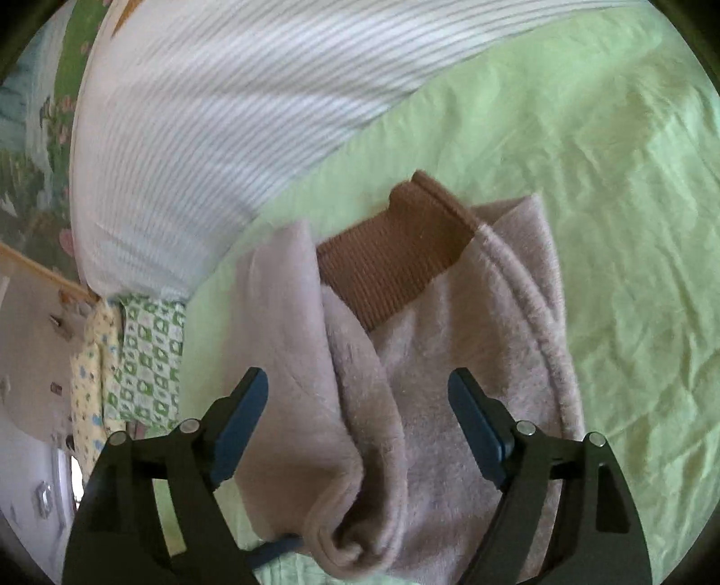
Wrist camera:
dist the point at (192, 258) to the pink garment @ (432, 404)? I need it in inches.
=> They're about 17.0 inches apart.
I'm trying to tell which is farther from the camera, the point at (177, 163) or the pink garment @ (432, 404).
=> The point at (177, 163) is further.
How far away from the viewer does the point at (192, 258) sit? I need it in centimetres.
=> 40.4 centimetres from the camera.
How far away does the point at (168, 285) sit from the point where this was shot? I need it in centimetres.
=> Somewhere near 46.8 centimetres.
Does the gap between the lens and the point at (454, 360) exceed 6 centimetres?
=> Yes
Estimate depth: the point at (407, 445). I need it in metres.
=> 0.137 metres or so.
